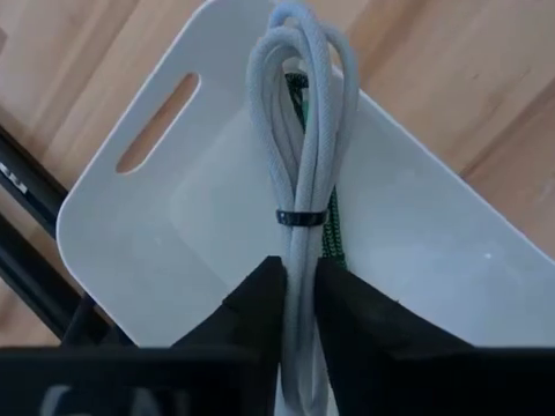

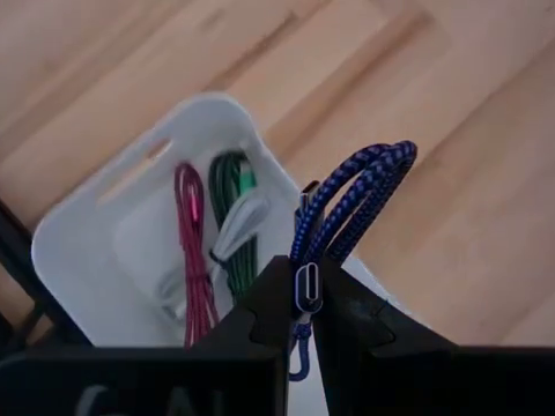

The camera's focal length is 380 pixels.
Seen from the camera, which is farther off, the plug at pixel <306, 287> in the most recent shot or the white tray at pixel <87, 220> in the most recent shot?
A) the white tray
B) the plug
A
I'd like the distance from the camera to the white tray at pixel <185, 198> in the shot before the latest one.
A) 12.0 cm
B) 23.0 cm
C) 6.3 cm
B
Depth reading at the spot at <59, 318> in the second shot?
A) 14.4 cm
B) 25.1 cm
B
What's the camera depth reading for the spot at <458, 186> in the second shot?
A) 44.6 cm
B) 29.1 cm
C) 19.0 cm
B
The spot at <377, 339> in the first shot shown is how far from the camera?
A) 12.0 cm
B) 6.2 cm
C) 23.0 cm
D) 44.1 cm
B
